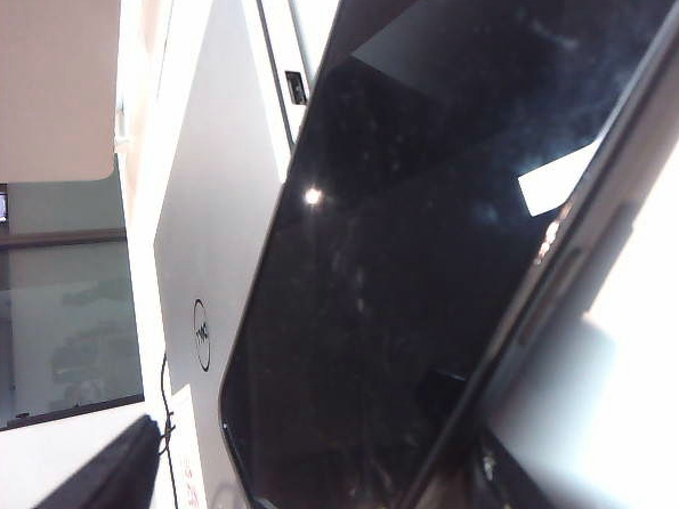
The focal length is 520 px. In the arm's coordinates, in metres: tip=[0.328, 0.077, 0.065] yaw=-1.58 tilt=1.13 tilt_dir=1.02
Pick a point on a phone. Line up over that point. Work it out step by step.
Phone: pixel (483, 86)
Spot straight below the gripper: (395, 417)
Offset right in the image ~ 0.017 m
Offset up in the image ~ 0.063 m
Image right, in the arm's axes = (cos(yaw), sin(yaw)) = (cos(-1.58), sin(-1.58)) = (-0.009, -1.000)
Image up, in the arm's axes = (-sin(yaw), cos(yaw)) = (1.000, -0.009)
Move = offset right * image right + offset up * image up = 0.017 * (-0.009, -1.000) + 0.063 * (1.000, -0.009) = (0.063, -0.018) m
Target = tip + move = (0.328, 0.077) + (0.063, -0.018) = (0.391, 0.059) m
Distance to move = sqrt(0.063**2 + (-0.018)**2) = 0.066 m
Lined up before moving (within 0.02 m)? 0.066 >= 0.02, so no
